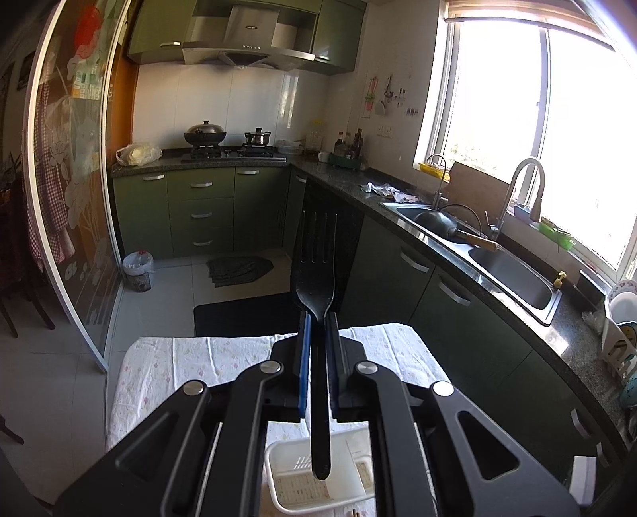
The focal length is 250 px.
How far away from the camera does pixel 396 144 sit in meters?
1.47

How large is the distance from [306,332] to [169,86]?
2228mm

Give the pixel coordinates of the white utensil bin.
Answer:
[275, 473]

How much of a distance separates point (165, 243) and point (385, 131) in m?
1.78

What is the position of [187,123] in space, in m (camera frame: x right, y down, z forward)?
(-1.065, -1.130, 1.585)

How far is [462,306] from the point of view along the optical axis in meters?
0.62

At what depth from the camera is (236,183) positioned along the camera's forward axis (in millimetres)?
1556

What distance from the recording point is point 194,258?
173.6 cm

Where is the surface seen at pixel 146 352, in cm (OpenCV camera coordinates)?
(-30.3, 16.4, 33.6)

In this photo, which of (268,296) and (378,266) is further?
(268,296)

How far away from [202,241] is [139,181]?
0.66 m

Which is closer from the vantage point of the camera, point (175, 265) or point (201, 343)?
point (201, 343)

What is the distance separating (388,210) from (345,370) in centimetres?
95.9

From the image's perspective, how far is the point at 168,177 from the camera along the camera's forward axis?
1.31 metres

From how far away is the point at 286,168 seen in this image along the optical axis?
164.7 centimetres

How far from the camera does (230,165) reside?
146.6cm

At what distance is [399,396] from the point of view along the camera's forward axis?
0.209 feet

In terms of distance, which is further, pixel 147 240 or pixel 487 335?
pixel 147 240
